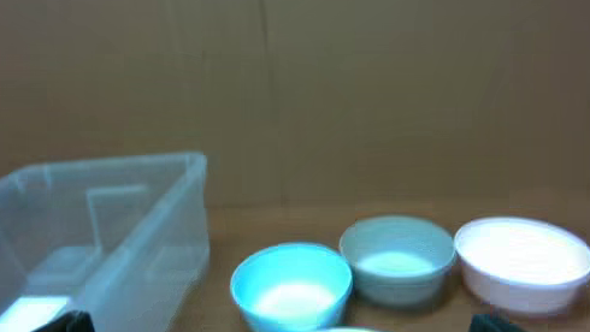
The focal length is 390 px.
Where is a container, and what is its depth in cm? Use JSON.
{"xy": [527, 260], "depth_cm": 42.3}
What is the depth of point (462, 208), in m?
0.575
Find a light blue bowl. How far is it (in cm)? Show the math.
Pixel: (293, 282)
Endpoints: (238, 304), (350, 272)
Span in pixels = √((350 − 238)² + (304 − 272)²) = 116 px
Physical span ≈ 12.2 cm
Depth = focal length × physical span ÷ span in pixels = 390 × 12.2 ÷ 116 = 41.0 cm
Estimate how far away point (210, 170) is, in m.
0.656
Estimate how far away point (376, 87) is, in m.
0.557
